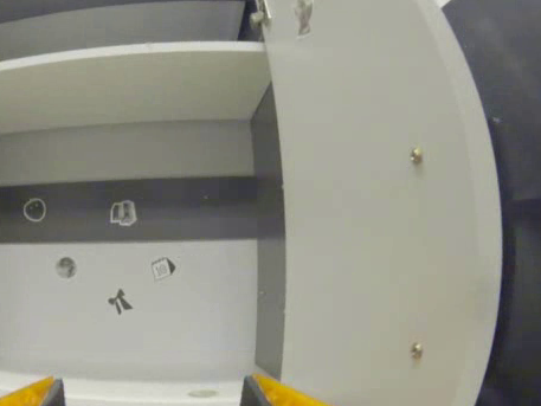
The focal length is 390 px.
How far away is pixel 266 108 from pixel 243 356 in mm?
443

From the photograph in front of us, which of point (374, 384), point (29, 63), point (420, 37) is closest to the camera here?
point (420, 37)

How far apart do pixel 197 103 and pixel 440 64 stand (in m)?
0.445

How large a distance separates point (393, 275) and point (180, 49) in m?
0.338

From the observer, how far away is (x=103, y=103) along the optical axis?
19.22 inches

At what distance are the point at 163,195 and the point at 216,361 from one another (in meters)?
0.326

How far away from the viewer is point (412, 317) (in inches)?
6.51

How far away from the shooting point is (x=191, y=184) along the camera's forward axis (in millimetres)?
600

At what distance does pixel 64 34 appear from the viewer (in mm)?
491

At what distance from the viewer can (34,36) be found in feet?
1.546

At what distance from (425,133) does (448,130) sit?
0.016 metres

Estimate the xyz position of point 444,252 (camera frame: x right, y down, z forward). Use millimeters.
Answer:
(75, 21, 147)

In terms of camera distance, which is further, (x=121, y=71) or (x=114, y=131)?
(x=114, y=131)

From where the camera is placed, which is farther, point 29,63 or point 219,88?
point 219,88

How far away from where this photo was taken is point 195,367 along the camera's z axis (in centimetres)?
56.1

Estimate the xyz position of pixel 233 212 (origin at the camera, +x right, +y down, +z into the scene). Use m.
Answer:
(-0.058, 0.017, 0.607)

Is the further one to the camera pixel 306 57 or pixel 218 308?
pixel 218 308

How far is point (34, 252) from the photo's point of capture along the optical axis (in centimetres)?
53.6

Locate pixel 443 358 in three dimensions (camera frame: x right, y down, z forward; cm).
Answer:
(7.9, 6.8, 13.7)

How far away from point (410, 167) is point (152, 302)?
0.515m

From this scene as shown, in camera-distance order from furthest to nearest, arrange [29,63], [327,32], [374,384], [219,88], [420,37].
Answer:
[219,88], [29,63], [327,32], [374,384], [420,37]

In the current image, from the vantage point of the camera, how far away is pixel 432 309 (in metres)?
0.151

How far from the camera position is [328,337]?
26.2 centimetres
